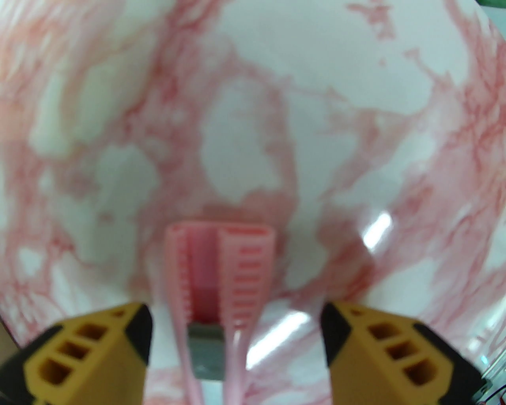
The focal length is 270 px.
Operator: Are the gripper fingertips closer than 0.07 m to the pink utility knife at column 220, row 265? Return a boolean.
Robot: True
